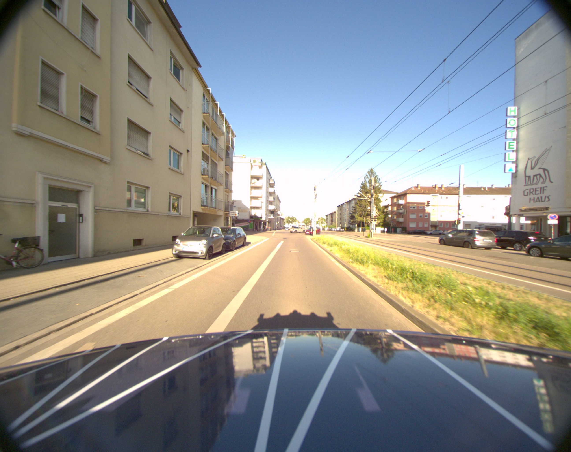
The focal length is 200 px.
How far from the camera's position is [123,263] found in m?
7.93

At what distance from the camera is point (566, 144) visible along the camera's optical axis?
19.4 metres

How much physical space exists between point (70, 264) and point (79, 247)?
766 mm

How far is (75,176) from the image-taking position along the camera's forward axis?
7567 millimetres

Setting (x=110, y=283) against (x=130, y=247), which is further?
(x=130, y=247)

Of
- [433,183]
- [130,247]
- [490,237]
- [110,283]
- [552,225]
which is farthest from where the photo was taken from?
[433,183]

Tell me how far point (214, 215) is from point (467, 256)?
75.3 feet

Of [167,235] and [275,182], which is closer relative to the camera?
[167,235]

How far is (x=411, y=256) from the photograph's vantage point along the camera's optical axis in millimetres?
9828

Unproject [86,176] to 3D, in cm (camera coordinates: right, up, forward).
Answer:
(-795, 206, 796)

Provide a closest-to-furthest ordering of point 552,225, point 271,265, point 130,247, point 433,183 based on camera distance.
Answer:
1. point 271,265
2. point 130,247
3. point 552,225
4. point 433,183

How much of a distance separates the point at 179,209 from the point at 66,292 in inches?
411

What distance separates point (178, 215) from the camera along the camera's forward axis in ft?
47.7

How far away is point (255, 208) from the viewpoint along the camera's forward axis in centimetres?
5617

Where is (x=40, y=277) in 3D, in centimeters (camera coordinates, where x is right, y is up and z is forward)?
(-704, -140, 574)

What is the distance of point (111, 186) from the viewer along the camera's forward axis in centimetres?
906

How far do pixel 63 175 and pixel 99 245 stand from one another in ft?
9.63

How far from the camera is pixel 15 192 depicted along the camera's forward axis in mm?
5957

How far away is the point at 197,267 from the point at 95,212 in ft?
16.1

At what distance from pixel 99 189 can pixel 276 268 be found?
26.9 ft

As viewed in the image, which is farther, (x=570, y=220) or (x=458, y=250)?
(x=570, y=220)

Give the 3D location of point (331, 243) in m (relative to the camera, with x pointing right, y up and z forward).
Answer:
(2.86, -0.95, 12.82)

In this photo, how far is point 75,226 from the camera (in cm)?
777
